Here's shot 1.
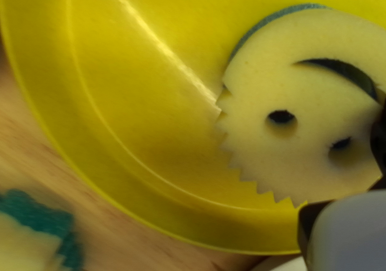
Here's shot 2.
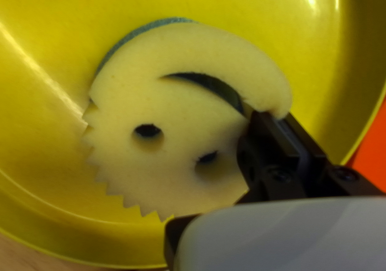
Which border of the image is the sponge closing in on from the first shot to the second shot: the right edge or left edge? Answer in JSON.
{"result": "left edge"}
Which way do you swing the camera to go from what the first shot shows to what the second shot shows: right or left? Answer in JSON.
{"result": "right"}
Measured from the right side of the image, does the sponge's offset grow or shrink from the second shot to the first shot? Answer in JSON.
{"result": "shrink"}
